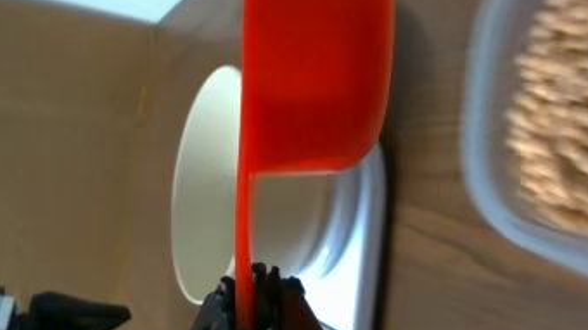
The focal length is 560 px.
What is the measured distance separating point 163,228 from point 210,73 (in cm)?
26.4

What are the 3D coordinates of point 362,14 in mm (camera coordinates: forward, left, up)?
(104, -12, 28)

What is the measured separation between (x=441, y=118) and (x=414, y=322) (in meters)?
0.123

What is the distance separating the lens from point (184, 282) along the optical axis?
418 millimetres

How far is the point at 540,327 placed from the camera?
27.3cm

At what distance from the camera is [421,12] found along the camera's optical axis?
0.376 metres

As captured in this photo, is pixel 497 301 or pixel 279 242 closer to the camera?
pixel 497 301

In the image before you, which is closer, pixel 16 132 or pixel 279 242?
pixel 279 242

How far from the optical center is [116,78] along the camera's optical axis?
111.9cm

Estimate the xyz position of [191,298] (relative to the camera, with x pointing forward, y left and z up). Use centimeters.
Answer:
(39.9, 7.4, -9.4)

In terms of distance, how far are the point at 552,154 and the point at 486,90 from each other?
0.035 m

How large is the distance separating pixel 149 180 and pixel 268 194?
707mm

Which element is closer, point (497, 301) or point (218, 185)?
point (497, 301)

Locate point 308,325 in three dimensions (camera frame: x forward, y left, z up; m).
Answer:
(0.077, -0.002, -0.021)

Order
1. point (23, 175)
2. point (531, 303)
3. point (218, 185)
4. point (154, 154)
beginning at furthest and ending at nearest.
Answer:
1. point (23, 175)
2. point (154, 154)
3. point (218, 185)
4. point (531, 303)

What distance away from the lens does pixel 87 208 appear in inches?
43.47

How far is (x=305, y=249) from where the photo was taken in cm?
36.9

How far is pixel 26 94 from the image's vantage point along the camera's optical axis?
1048mm

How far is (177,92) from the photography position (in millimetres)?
907

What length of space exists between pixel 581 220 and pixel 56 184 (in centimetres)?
105.0

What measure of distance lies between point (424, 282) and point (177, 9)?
30.92 inches

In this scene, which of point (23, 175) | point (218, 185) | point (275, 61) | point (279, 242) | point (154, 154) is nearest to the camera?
point (275, 61)

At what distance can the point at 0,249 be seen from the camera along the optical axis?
3.410ft
